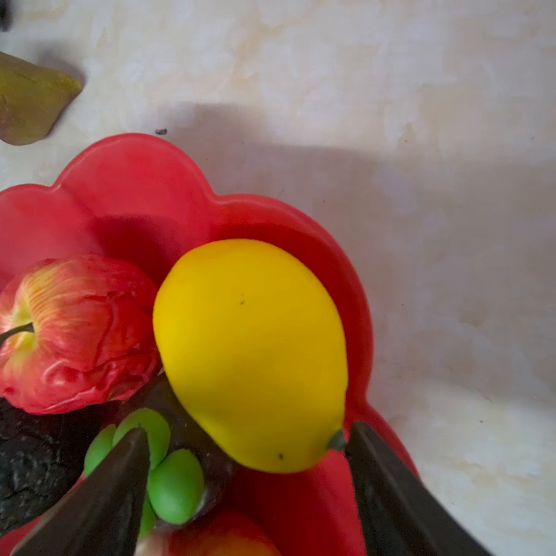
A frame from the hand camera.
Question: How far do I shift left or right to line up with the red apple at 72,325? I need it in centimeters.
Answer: 7.0 to the left

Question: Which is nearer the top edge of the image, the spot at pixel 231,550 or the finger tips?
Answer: the finger tips

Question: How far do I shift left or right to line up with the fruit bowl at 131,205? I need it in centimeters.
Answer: 6.0 to the left

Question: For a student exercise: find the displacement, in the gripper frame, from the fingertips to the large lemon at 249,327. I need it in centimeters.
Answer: 0.1 to the left, then 3.4 up, then 1.0 forward

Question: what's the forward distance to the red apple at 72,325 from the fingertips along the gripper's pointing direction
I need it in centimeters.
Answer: 3.7

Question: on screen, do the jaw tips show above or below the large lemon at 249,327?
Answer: below

